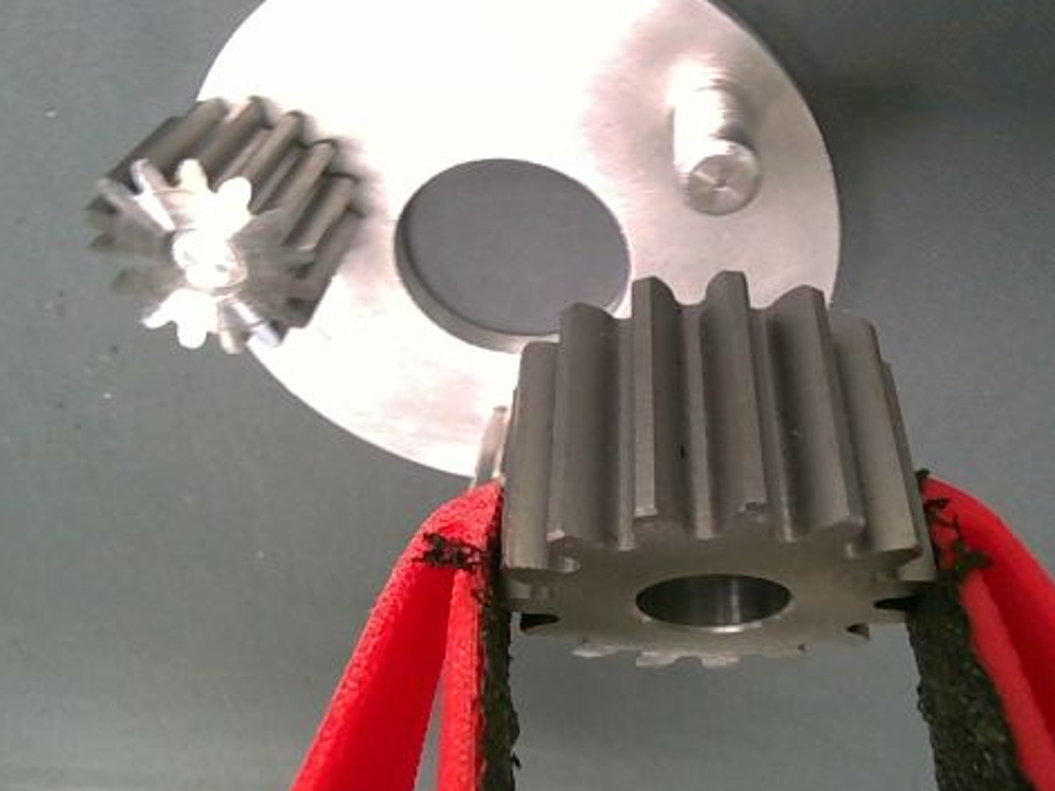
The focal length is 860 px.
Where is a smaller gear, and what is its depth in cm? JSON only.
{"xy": [238, 216], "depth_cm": 14.5}
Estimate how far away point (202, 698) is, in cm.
30.1
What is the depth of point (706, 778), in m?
0.31
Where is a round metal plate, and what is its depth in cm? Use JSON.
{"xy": [446, 45], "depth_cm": 15.6}
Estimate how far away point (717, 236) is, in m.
0.18
